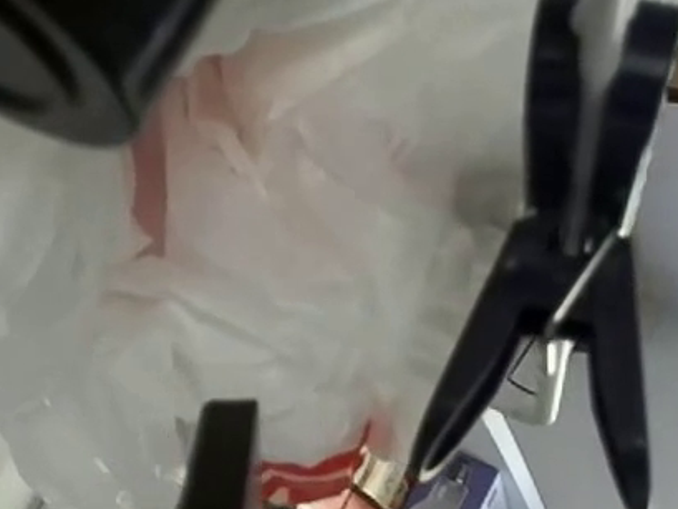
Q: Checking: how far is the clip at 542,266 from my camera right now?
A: 6.5 inches
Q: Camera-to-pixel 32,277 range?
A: 7.0 inches
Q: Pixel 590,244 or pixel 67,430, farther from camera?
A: pixel 67,430
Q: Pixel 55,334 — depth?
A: 7.7 inches
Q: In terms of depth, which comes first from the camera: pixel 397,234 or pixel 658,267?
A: pixel 397,234
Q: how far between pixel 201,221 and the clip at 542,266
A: 3.1 inches
